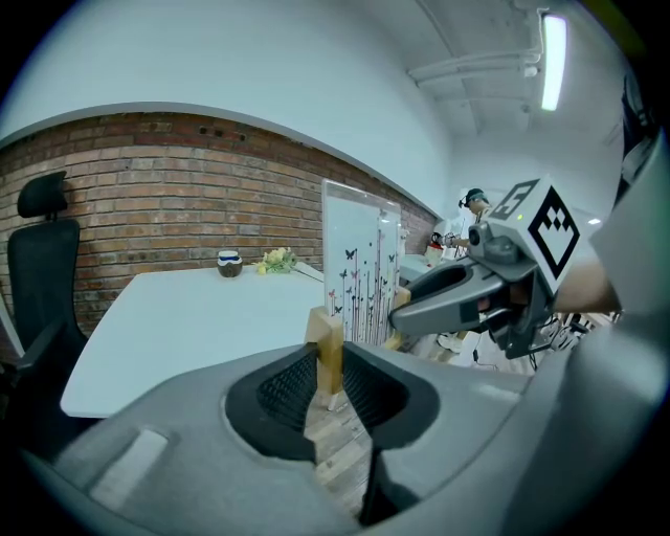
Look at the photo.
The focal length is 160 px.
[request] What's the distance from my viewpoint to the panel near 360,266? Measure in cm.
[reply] Around 12.4 cm.
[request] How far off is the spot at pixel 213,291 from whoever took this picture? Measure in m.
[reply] Around 0.435 m.
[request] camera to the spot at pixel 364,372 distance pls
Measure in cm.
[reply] Around 8.3 cm.
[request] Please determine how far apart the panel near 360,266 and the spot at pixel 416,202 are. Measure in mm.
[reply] Around 2038 mm.
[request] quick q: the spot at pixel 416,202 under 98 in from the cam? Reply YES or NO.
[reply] YES.
